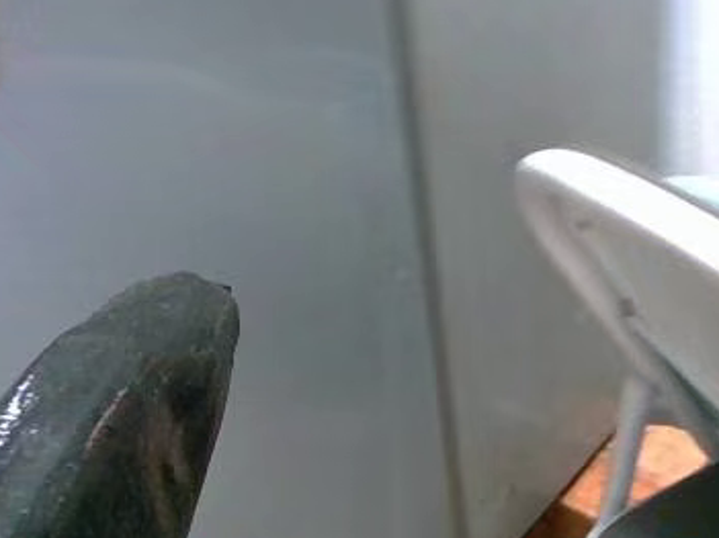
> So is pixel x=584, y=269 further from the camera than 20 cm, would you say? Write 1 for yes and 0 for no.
1
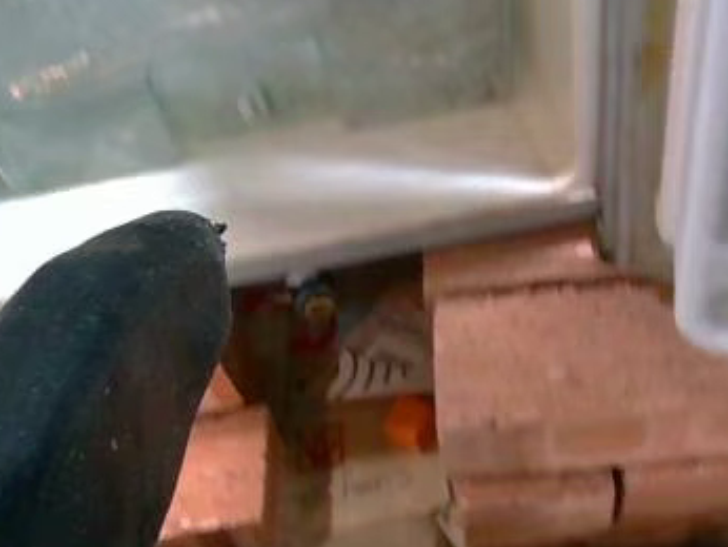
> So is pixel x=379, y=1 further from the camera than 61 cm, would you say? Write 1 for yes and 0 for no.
0
